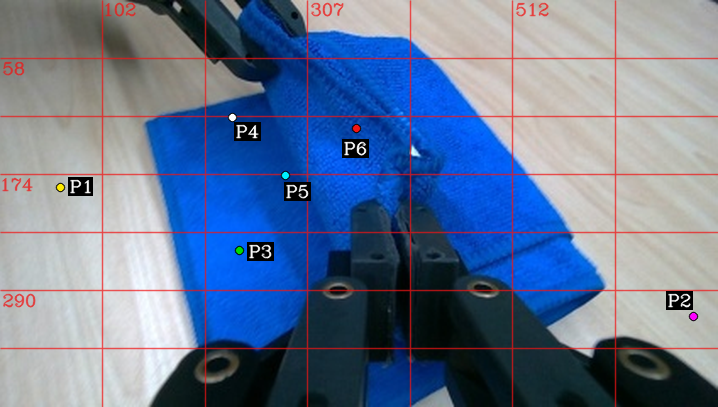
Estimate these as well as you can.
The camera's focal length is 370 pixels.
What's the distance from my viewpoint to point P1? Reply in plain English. 16.6 cm or so.
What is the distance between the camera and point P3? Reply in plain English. 14.9 cm, roughly.
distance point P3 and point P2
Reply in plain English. Looks like 19.3 cm.
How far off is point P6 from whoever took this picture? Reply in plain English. Around 12.1 cm.
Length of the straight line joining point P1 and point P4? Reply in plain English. It comes to 8.4 cm.
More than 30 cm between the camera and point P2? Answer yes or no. no
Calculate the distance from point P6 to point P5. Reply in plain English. approx 6.4 cm
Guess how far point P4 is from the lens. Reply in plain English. Its depth is about 19.3 cm.
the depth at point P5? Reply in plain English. The depth is 17.4 cm.
